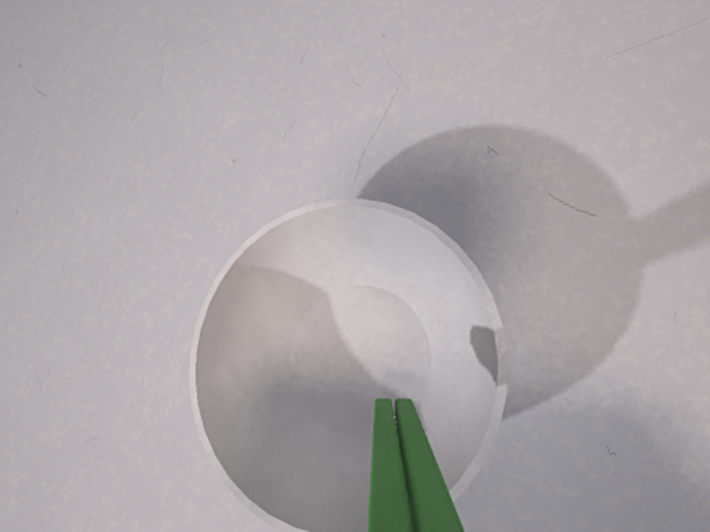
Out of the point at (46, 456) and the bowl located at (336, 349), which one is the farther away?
It would be the point at (46, 456).
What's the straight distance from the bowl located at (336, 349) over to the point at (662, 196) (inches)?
Estimated: 5.8 in.
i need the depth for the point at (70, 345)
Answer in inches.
Somewhere near 9.5 in.
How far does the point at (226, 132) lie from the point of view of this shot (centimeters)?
24.2 cm.
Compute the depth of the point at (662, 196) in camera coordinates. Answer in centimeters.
Roughly 16.4 cm.
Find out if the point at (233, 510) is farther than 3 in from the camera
yes
